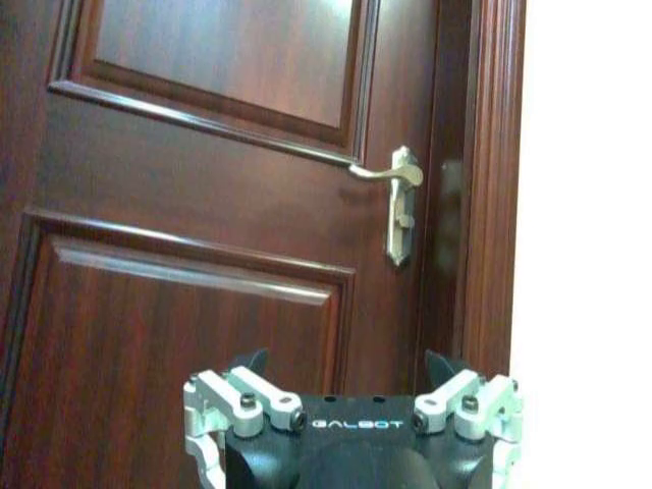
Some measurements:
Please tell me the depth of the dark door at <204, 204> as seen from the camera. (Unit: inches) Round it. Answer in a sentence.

The dark door at <204, 204> lies at roughly 19 inches from the camera.

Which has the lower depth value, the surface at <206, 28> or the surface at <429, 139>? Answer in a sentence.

Of the surface at <206, 28> and the surface at <429, 139>, the camera is closer to the surface at <206, 28>.

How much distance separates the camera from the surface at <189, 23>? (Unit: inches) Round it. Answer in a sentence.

The distance between the lens and the surface at <189, 23> is 19 inches.

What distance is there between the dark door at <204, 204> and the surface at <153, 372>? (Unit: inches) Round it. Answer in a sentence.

The straight-line distance between the dark door at <204, 204> and the surface at <153, 372> is 7 inches.

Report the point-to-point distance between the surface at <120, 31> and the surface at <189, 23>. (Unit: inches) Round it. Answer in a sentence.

From the surface at <120, 31> to the surface at <189, 23> it is 4 inches.

